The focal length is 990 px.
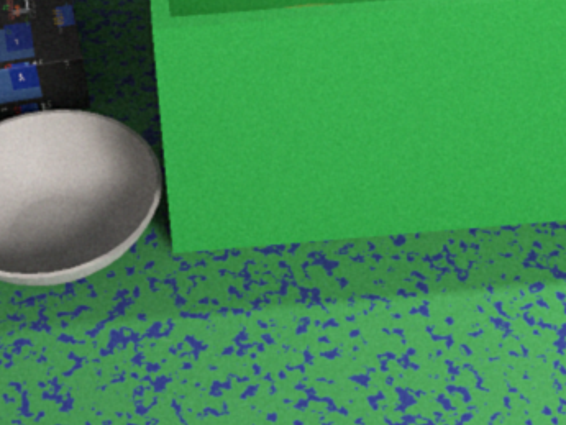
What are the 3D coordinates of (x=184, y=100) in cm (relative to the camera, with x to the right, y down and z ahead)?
(-5.2, -5.9, 51.8)

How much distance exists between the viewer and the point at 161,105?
519 millimetres

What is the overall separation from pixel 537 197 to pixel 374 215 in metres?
0.10

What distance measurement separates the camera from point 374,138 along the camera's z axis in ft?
1.83

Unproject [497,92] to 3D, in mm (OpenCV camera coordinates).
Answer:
(115, -65, 545)

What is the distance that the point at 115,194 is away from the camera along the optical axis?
626mm

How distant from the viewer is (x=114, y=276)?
0.59m

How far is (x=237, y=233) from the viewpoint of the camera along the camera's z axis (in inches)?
23.69

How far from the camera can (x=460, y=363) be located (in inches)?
21.98

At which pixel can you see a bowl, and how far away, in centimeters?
[46, 196], 63.2 centimeters

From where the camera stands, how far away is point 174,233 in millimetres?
594

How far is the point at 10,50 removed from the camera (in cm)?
66.6
